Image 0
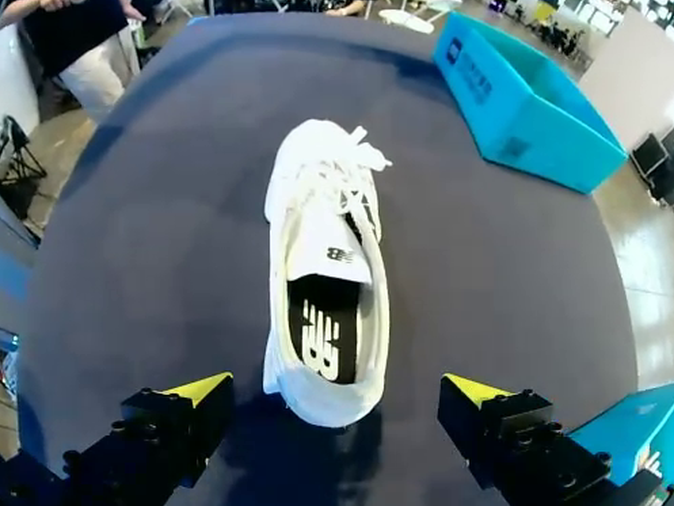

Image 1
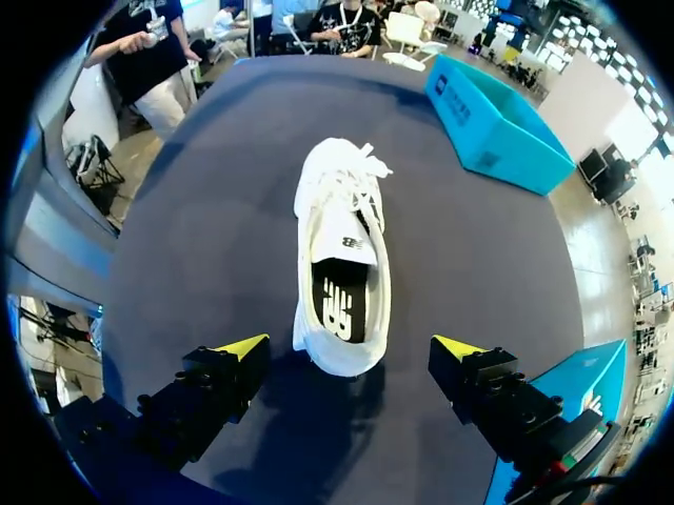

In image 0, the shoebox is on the right.
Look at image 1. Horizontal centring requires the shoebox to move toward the left.
